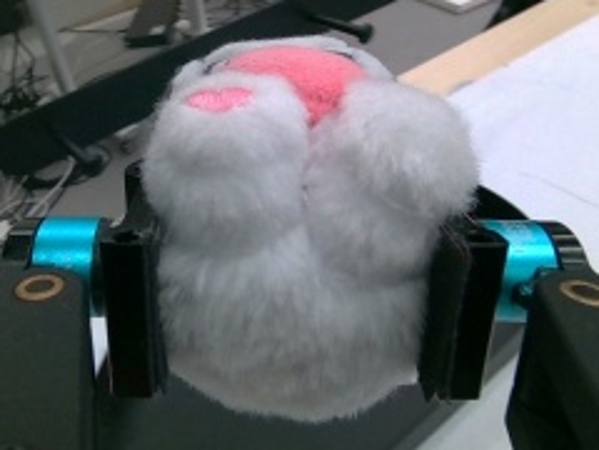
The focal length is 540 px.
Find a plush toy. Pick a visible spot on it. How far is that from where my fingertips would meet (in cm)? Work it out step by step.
Where the fingertips would meet: pixel (273, 205), depth ≈ 11.4 cm
Plush toy: pixel (310, 166), depth ≈ 8.3 cm
Ahead = object depth - fingertip depth = 8.3 - 11.4 = -3.1 cm
Right of the fingertips ≈ 0.3 cm
Down from the fingertips ≈ -0.8 cm
Straight-line distance = √(ahead² + right² + down²) = √((-3.1)² + 0.3² + (-0.8)²) = 3.2 cm
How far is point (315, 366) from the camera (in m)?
0.08
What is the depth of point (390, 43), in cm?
196.2
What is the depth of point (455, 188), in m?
0.08
